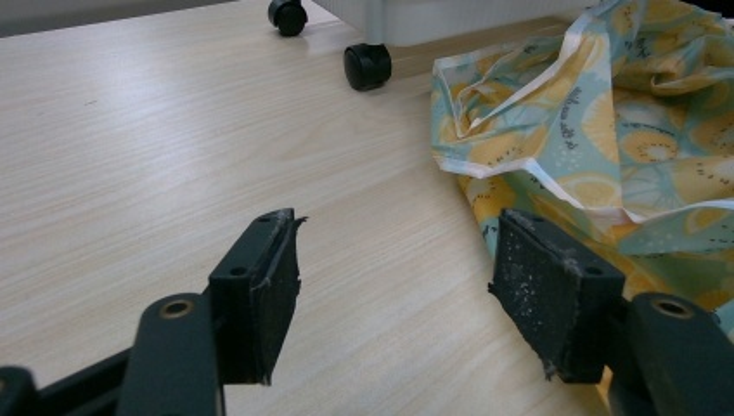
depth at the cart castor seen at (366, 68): 31 centimeters.
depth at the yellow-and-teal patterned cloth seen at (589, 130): 17 centimeters.
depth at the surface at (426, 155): 27 centimeters.
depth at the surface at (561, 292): 8 centimeters.
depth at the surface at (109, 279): 18 centimeters.
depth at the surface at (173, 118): 31 centimeters.
